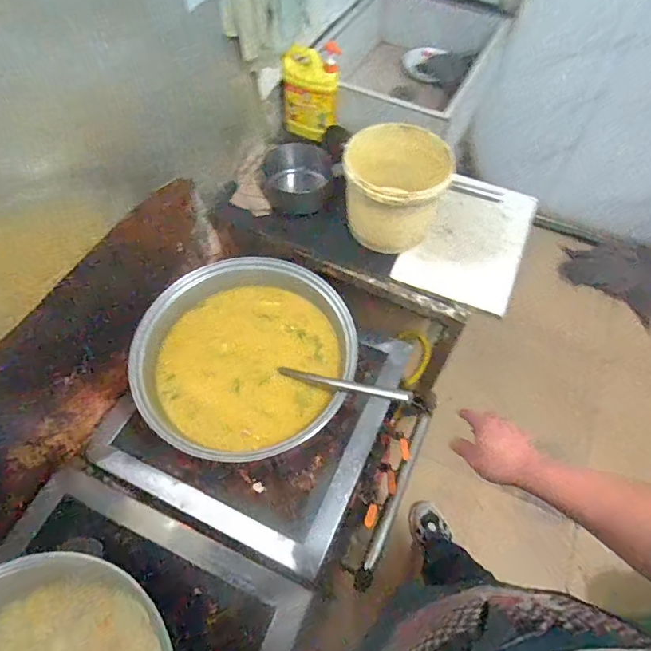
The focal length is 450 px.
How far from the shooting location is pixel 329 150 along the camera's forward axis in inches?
46.31

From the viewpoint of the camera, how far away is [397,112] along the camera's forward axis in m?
1.284

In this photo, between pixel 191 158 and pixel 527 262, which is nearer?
pixel 191 158

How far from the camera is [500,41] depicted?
1.536 meters

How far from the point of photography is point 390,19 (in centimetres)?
170.1

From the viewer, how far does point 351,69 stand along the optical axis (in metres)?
1.885

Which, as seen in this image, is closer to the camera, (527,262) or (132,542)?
(132,542)

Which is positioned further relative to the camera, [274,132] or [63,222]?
[274,132]

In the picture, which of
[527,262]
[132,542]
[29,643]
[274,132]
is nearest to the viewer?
[29,643]

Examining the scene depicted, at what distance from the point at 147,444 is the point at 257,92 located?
36.29 inches

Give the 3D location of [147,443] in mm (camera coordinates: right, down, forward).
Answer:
(-423, 281, 1090)

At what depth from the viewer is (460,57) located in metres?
1.660

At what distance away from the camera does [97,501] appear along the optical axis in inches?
39.27

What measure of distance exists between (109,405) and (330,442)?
0.522 metres

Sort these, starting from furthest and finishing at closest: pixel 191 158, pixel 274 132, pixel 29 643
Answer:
pixel 274 132
pixel 191 158
pixel 29 643

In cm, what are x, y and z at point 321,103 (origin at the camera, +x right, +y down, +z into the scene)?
(-1.2, -62.3, 126.2)

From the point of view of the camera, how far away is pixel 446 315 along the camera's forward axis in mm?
1047

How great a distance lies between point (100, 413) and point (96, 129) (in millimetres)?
608

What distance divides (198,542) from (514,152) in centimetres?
183.2

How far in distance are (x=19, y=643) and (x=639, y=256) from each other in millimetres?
2442

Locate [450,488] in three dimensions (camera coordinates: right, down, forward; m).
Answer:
(0.421, 0.550, 1.515)

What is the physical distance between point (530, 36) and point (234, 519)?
5.690 feet

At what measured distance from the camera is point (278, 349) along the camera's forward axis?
1024mm
